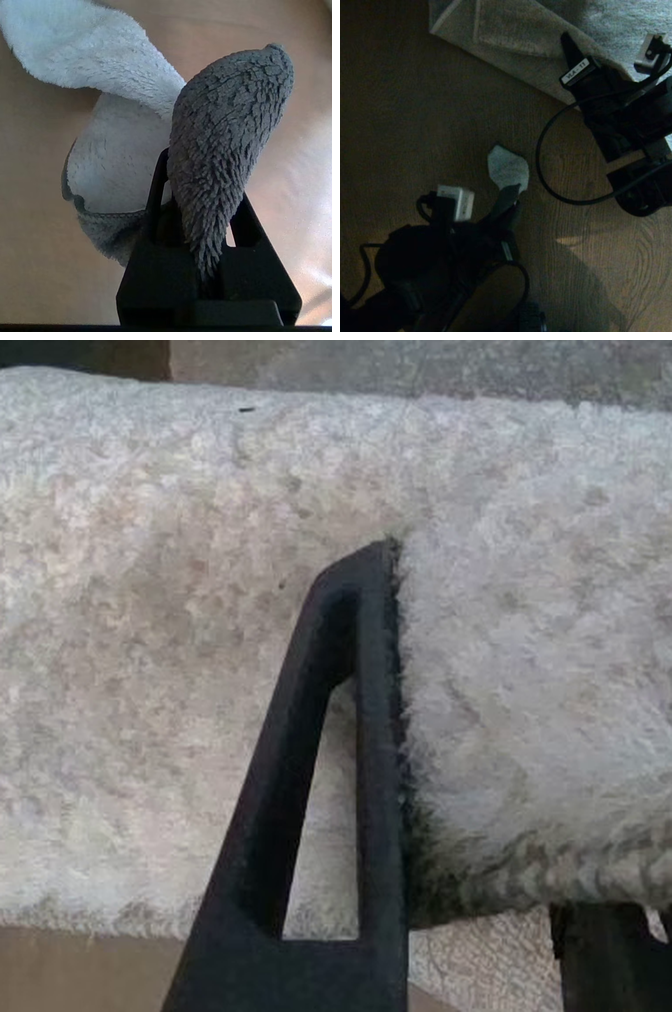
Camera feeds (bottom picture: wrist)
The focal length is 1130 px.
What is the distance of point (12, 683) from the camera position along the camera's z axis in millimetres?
158

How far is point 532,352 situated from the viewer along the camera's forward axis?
0.991 feet

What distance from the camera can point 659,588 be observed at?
0.364 ft

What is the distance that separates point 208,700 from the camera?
14.4cm

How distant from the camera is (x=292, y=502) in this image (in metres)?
0.142

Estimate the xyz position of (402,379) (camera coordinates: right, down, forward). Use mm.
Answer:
(21, -93, 349)

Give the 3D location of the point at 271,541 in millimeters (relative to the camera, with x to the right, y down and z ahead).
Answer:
(-8, -17, 142)

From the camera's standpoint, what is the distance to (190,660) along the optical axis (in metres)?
0.146

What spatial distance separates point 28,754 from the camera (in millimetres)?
155

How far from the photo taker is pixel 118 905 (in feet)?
0.483

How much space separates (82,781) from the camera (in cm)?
15.1

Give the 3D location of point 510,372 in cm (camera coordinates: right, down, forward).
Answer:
(4.9, -8.4, 30.8)
